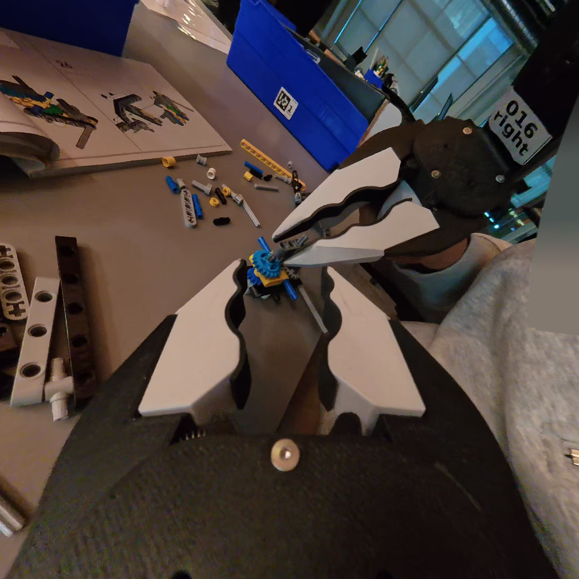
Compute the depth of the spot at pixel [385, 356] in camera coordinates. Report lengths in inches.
It's 3 in away.

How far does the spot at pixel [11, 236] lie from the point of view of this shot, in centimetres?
I'd estimate 12 cm.

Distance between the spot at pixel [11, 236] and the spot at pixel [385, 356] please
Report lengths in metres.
That's roughly 0.17 m.

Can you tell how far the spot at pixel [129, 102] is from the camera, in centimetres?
Roughly 21 cm.

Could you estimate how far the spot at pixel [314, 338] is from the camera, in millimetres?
Roughly 208 mm.

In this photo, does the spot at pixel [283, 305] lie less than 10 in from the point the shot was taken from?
Yep.

